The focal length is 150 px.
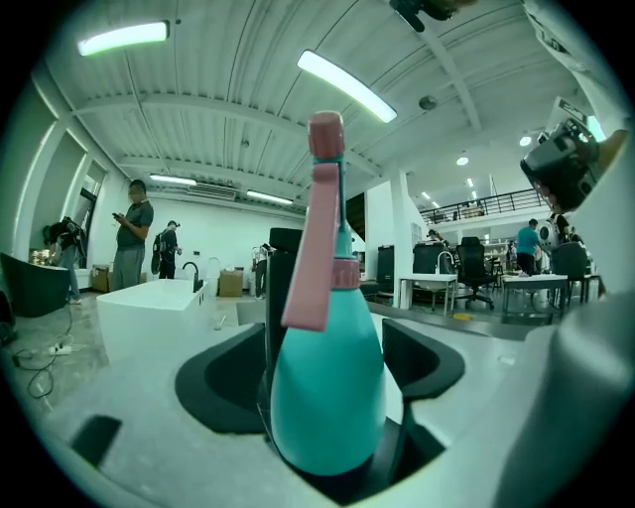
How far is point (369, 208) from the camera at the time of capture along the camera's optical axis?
10.767ft

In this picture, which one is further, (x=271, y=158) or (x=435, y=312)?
(x=271, y=158)

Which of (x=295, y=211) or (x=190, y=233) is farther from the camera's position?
(x=295, y=211)

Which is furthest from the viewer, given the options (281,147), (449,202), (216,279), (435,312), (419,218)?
(449,202)

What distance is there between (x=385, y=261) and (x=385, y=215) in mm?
1201

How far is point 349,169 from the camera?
116.00 inches

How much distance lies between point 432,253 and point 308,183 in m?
3.16

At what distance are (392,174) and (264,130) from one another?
239.1 centimetres

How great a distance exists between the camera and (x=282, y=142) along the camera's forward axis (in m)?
2.22

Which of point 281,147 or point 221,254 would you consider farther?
point 221,254

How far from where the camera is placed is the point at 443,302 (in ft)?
6.79

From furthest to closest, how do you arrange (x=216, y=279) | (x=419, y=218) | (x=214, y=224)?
(x=419, y=218)
(x=214, y=224)
(x=216, y=279)

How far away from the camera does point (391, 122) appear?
165.1 cm

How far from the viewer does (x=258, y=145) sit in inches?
88.29

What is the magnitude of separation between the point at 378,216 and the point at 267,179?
2.82 m

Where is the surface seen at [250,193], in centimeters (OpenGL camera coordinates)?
(-170.6, 140.7, -329.5)

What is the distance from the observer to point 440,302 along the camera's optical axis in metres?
2.11

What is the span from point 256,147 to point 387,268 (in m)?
3.47

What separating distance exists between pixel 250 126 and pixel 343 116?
1428 millimetres

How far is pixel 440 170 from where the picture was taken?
335.2 cm

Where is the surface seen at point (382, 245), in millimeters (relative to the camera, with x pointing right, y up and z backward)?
(1345, 140, -3138)

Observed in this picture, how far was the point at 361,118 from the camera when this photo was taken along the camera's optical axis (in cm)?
167.1

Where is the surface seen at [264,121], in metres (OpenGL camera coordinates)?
(-0.766, 1.768, -1.571)
